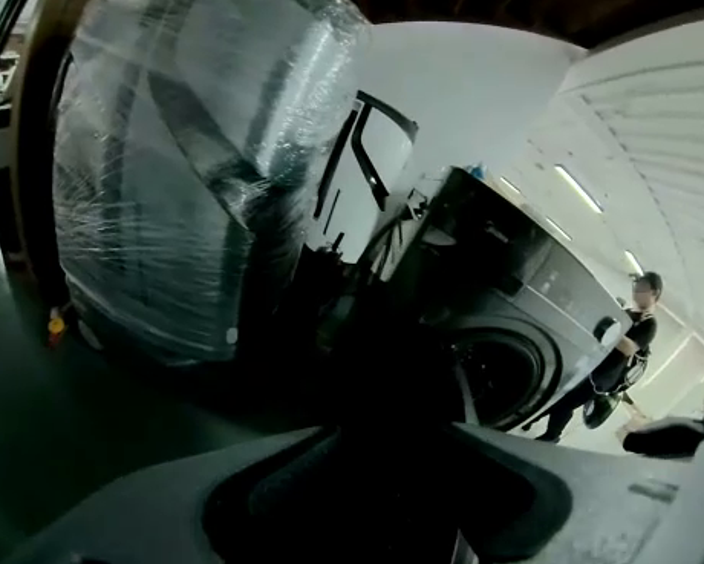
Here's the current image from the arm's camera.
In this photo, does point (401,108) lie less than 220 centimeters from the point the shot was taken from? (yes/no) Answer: Yes.
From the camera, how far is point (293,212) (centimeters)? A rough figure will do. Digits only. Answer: 56
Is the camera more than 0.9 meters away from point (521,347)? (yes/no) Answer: No.
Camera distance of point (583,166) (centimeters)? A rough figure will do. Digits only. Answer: 243
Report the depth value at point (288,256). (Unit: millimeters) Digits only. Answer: 628
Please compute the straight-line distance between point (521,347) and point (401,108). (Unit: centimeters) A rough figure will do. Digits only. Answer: 160
